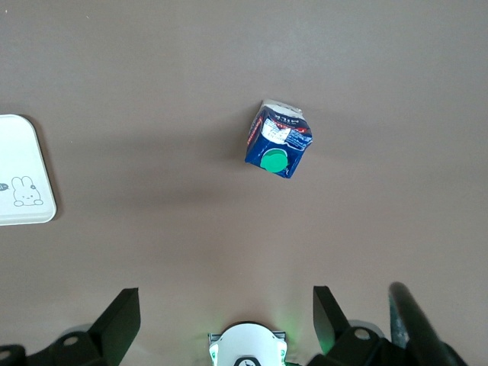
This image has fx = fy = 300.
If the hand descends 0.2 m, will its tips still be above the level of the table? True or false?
True.
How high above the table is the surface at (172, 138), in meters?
0.000
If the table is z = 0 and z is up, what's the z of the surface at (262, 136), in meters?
0.204
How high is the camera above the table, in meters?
0.566
